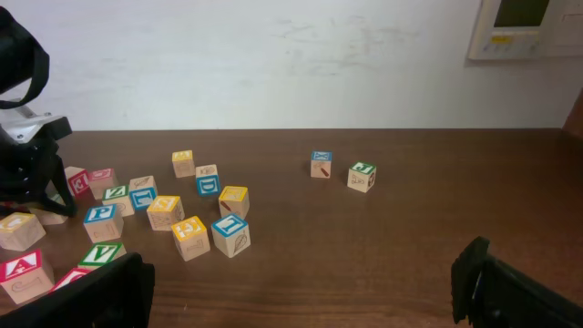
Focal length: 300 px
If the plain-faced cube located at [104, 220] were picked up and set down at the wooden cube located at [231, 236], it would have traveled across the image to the right.
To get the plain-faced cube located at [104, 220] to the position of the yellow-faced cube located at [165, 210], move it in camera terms 0.065 meters to the right, 0.010 meters up and 0.013 meters forward.
